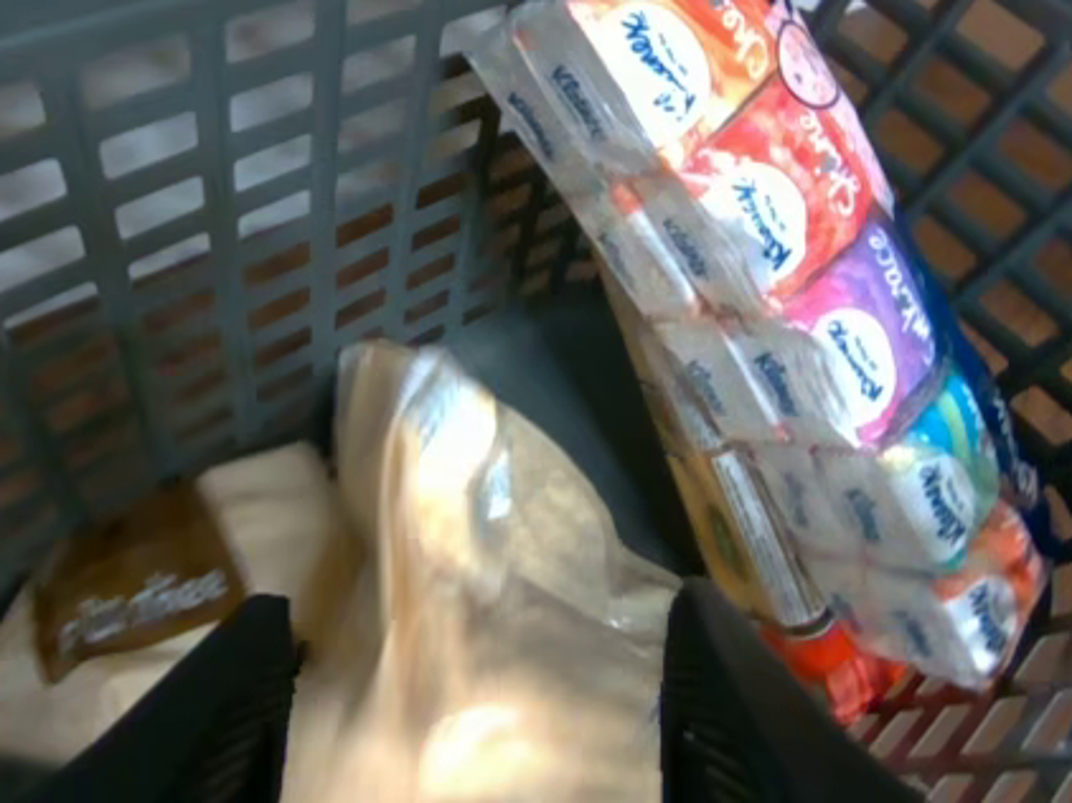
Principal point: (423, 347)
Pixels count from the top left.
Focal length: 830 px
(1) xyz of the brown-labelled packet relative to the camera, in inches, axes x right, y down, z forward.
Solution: (-3.8, 3.2, 11.0)
